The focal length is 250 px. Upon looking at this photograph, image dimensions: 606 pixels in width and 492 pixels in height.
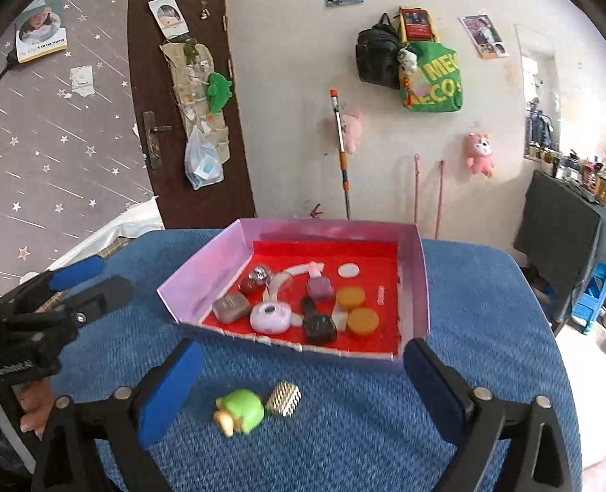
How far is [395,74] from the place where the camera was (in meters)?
0.958

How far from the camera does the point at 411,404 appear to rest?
19.0 cm

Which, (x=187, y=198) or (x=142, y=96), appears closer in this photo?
(x=142, y=96)

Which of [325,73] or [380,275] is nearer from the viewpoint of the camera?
[380,275]

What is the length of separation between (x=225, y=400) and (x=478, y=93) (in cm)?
159.0

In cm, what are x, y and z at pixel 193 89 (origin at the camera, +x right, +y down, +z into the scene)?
(-53.1, -79.2, 99.9)

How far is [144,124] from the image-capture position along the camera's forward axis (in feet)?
2.648

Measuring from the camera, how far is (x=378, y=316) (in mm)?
277

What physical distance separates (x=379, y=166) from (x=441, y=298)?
118.4 cm

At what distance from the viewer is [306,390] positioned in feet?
0.734

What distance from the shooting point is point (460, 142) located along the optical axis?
110.8cm

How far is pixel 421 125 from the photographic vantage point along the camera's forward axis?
114.5 centimetres

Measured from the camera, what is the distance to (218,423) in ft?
0.569

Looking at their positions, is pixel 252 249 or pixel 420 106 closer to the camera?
pixel 252 249

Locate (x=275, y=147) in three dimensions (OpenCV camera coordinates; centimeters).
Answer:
(-16.6, -61.6, 149.6)

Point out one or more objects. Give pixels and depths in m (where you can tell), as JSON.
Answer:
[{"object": "tray", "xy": [419, 288]}, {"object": "turtle", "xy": [241, 411], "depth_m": 0.181}]

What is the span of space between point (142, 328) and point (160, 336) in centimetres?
4.9

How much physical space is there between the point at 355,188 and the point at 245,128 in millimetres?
793
